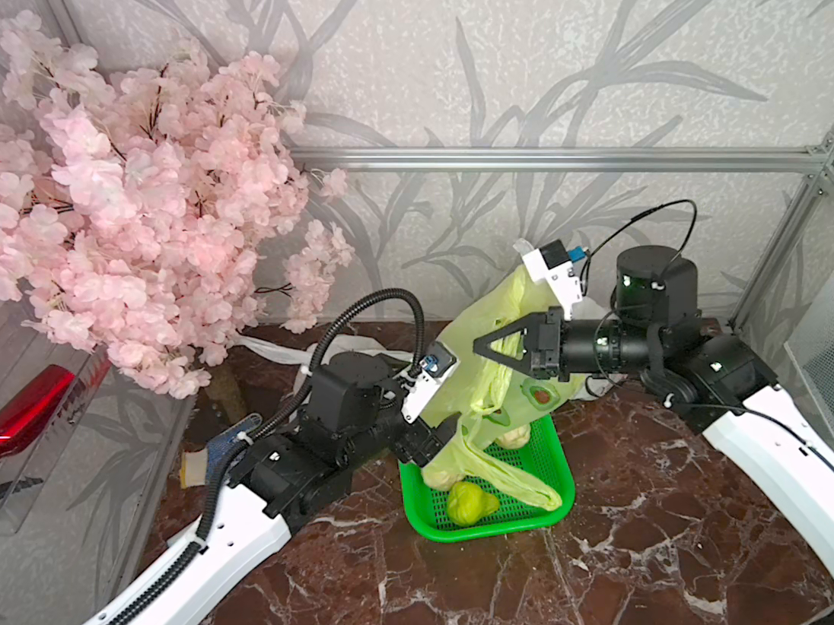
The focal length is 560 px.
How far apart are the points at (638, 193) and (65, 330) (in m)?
0.930
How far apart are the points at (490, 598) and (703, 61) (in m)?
0.892
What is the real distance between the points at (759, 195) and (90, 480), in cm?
126.6
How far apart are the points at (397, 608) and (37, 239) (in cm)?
66.4
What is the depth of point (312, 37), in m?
0.838
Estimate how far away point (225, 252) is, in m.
0.730
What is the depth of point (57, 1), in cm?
76.9
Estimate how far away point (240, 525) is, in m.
0.467
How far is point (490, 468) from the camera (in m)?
0.736
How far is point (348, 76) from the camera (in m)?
0.878
